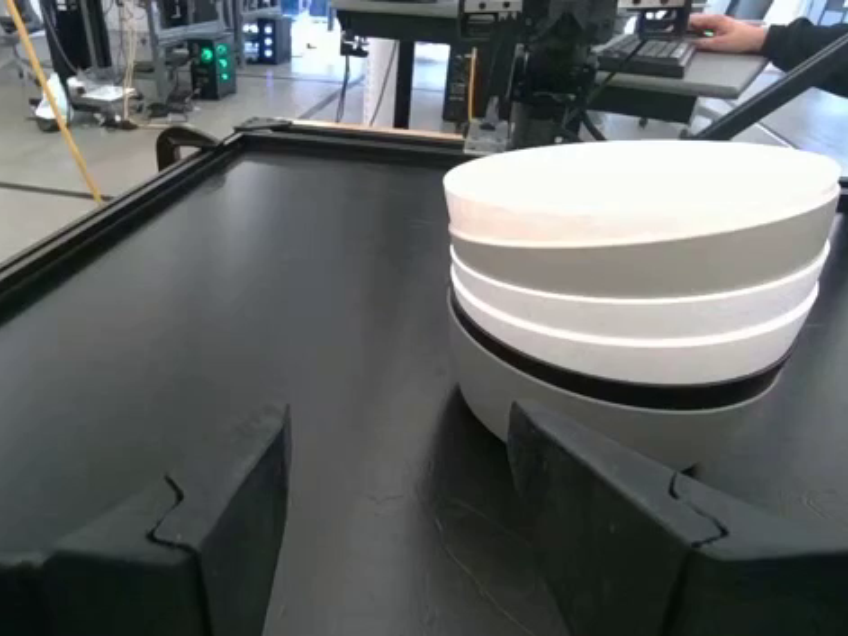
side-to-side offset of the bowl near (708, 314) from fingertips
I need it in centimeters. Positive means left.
-11.6
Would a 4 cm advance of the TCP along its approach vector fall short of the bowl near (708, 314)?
Yes
